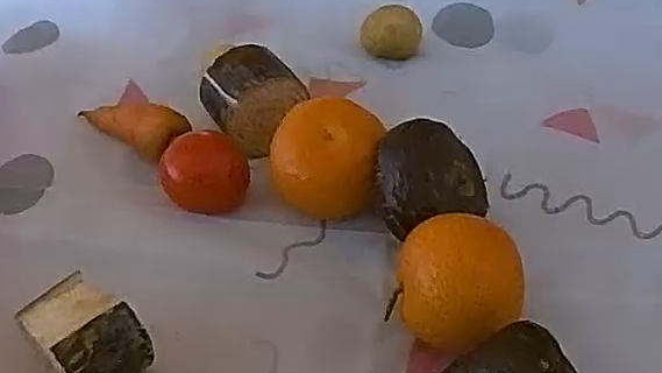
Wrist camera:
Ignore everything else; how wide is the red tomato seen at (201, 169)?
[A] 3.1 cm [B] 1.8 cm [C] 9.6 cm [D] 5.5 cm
A
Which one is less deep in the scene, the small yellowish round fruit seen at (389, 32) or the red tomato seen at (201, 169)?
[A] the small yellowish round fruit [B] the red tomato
B
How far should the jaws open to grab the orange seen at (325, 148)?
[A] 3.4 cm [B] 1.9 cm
A
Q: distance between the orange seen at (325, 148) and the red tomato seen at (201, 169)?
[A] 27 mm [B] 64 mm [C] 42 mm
C
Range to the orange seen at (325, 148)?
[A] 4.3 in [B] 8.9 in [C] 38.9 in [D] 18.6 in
B
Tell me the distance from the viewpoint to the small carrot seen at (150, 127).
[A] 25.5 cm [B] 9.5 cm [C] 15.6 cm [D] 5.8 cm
A
